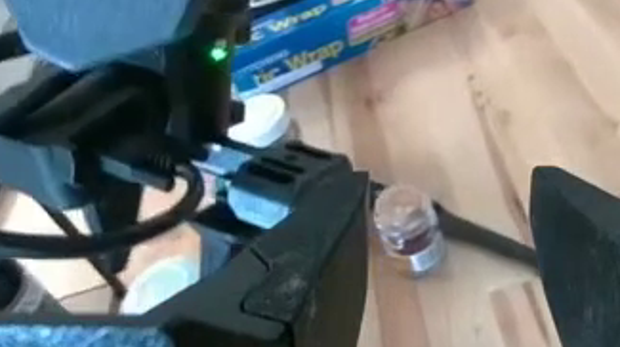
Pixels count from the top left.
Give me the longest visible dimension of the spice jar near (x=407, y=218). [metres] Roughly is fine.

About 0.06 m

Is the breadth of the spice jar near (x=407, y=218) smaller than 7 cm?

Yes

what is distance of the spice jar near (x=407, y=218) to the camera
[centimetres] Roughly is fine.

About 39 cm

